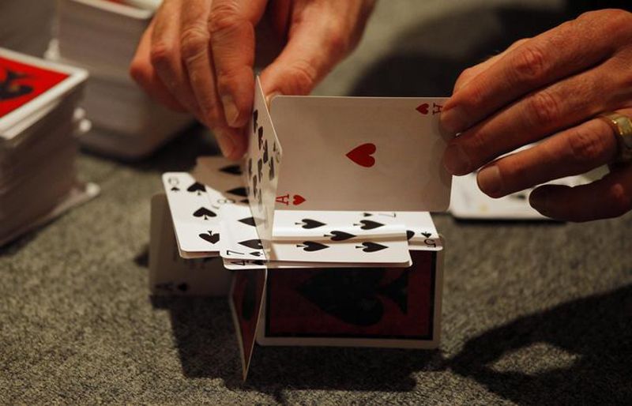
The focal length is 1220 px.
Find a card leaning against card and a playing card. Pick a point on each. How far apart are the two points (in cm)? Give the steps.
Card leaning against card: at (360, 153), depth: about 58.3 cm
Playing card: at (315, 239), depth: about 58.8 cm
Gap across the image: about 4.6 cm
Depth gap = 58.8 - 58.3 = 0.5 cm
Straight-line distance = sqrt(gap across the image^2 + depth gap^2) = sqrt(4.6^2 + 0.5^2) = 4.6 cm
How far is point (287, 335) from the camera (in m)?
0.62
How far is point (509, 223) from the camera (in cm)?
73.9
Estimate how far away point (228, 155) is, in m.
0.64
